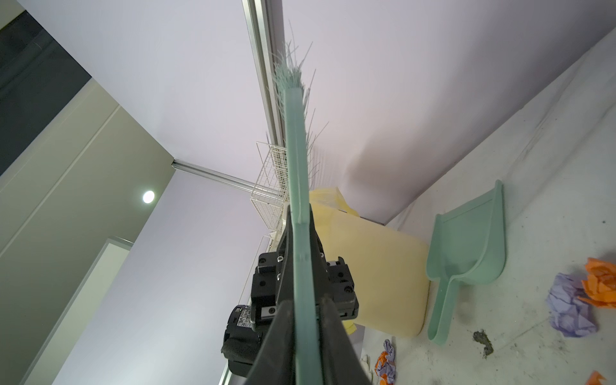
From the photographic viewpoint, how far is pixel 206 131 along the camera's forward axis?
0.68 meters

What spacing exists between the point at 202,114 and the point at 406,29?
0.53m

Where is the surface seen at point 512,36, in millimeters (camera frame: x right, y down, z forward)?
(249, -168, 259)

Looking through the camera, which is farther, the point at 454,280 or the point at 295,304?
the point at 454,280

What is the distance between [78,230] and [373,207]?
2.21 metres

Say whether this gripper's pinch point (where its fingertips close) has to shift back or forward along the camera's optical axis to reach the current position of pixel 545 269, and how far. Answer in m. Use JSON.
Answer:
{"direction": "forward", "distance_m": 0.115}

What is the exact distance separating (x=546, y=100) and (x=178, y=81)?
0.66m

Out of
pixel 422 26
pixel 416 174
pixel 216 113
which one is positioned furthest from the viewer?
pixel 216 113

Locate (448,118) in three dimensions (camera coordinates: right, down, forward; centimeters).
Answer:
(25.2, -11.0, 37.9)

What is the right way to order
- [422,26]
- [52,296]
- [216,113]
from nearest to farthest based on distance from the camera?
[422,26] < [216,113] < [52,296]

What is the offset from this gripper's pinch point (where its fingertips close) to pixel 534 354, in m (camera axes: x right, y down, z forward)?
(0.215, 0.096, 0.106)

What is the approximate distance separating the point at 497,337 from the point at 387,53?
1.187ft

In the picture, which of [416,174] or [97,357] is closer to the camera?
[416,174]

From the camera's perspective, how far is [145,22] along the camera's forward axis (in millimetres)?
406

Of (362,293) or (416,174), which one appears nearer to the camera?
(362,293)

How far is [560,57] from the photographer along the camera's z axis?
0.850 ft

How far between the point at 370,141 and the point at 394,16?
0.785 ft

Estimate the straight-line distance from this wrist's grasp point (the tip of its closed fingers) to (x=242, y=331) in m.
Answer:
0.21

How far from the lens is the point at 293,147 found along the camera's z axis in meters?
0.11

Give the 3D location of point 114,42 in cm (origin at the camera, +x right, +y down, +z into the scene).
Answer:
(-41.9, -29.5, 47.7)

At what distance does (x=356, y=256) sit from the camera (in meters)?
0.41

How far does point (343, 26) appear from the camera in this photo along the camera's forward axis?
1.010 feet

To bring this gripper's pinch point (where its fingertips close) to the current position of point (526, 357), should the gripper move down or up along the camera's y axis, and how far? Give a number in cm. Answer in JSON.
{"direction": "down", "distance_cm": 10.3}

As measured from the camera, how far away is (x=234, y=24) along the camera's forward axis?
35.0cm

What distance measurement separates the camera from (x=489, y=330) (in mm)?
253

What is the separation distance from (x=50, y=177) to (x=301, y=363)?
224.6 centimetres

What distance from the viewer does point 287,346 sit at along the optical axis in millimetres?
69
